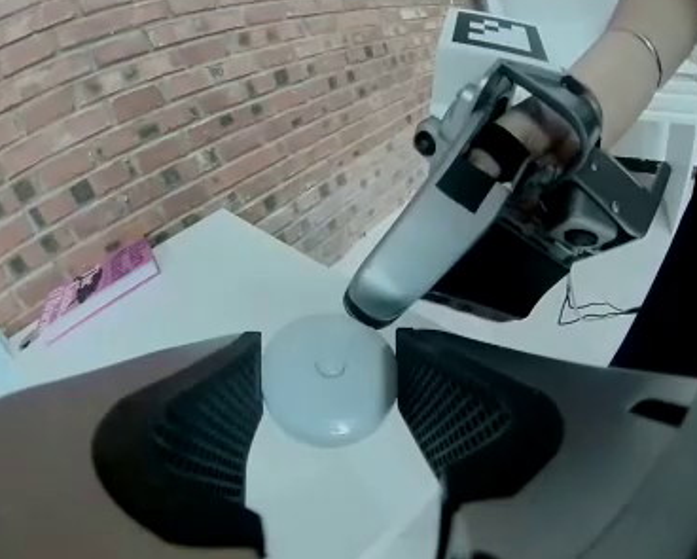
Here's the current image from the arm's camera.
Depth-wise, which is further back, the surface at <474, 211> or the surface at <112, 107>? the surface at <112, 107>
Work out how far the round pale tape measure located at <326, 378> is from the camera's viewpoint. [mm] approximately 104 mm
Less than 80 mm between the lens and the surface at <535, 266>? nope
distance from camera to the surface at <584, 173> (mm)? approximately 113 mm
Is the surface at <555, 18> more than 400 mm from where the picture was taken? yep
From this vantage point, how far off is the surface at <438, 438> (mm)? approximately 83 mm
Depth reading at the surface at <245, 21> (mm)? approximately 466 mm
Taking depth into account, what's the distance between the surface at <535, 266> and the surface at <584, 173> (mm)? approximately 59 mm
